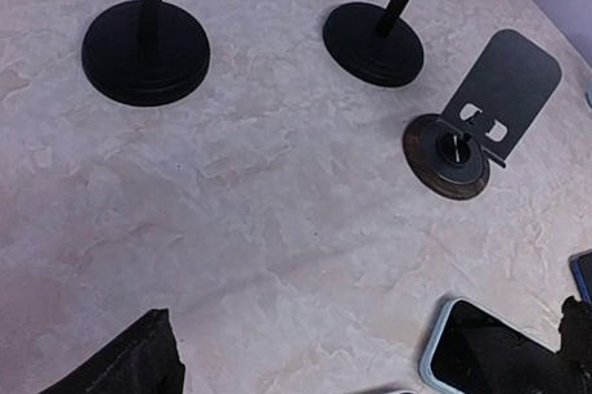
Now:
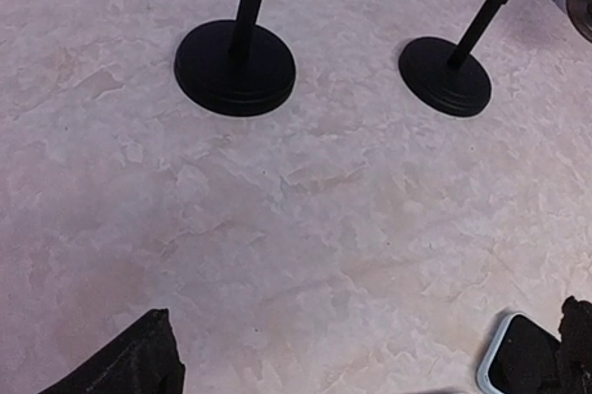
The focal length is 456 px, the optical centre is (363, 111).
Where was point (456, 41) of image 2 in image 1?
[384, 6]
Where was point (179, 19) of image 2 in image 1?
[87, 4]
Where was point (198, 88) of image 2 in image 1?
[107, 79]
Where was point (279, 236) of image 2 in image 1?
[199, 235]
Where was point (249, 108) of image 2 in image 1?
[160, 97]
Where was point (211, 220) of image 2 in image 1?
[126, 225]
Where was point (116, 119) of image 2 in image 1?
[23, 121]
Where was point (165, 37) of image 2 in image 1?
[72, 25]
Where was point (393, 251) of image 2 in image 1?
[321, 242]
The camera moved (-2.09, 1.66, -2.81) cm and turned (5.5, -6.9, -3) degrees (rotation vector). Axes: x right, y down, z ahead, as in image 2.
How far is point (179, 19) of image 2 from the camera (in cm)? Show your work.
In image 1: (87, 4)
Lens distortion: too large to triangulate
Estimated depth ≈ 42.4 cm
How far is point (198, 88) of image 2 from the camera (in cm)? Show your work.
In image 1: (107, 79)
Lens distortion: too large to triangulate
Estimated depth ≈ 36.4 cm
